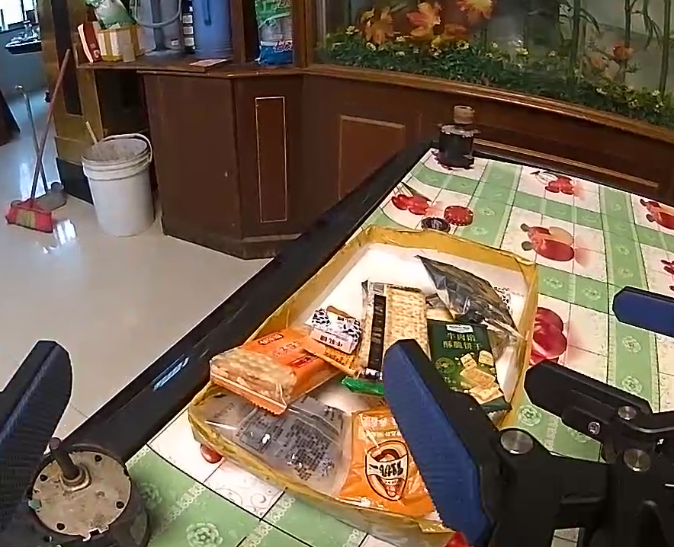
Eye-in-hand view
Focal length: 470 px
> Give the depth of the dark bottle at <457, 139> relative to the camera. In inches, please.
27.9 inches
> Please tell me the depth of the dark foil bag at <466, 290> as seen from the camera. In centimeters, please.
35.7 centimeters
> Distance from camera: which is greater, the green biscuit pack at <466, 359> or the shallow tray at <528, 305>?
the shallow tray
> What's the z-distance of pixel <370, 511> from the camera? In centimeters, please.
22.8 centimeters
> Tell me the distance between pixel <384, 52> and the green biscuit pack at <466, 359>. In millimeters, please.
1303 millimeters
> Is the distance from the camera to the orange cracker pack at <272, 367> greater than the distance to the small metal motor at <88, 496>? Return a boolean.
true
